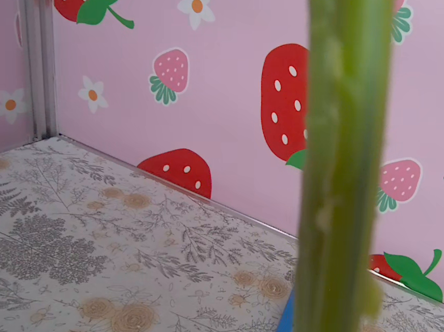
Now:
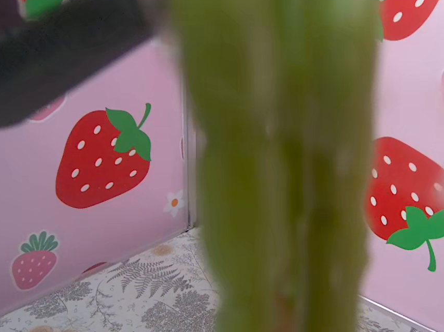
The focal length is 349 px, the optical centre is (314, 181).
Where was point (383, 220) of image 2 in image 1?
[283, 139]
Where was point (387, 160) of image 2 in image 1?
[293, 71]
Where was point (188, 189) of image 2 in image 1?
[32, 88]
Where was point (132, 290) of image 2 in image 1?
out of view
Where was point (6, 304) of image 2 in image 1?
out of view
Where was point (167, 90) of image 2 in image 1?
out of view
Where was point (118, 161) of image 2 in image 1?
out of view
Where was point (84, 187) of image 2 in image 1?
out of view
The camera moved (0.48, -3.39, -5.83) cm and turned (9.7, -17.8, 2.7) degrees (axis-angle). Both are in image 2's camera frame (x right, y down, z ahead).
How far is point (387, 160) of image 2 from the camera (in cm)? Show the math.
In image 1: (293, 71)
Lens distortion: small, but non-square pixels can throw off triangulation
Depth ≈ 59.2 cm
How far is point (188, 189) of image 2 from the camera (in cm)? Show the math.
In image 1: (32, 88)
Lens distortion: small, but non-square pixels can throw off triangulation
Depth ≈ 84.5 cm
